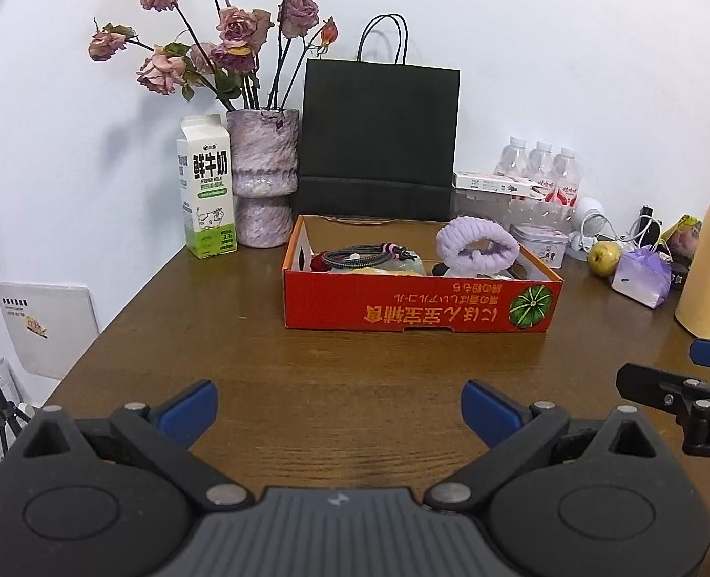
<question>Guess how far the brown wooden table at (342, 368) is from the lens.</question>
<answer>14.5 inches</answer>
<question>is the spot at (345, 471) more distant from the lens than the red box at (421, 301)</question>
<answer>nope</answer>
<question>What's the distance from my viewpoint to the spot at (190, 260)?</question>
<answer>23.4 inches</answer>
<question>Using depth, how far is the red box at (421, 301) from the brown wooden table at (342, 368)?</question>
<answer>4.5 inches</answer>
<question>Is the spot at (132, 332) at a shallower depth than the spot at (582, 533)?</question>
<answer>nope</answer>
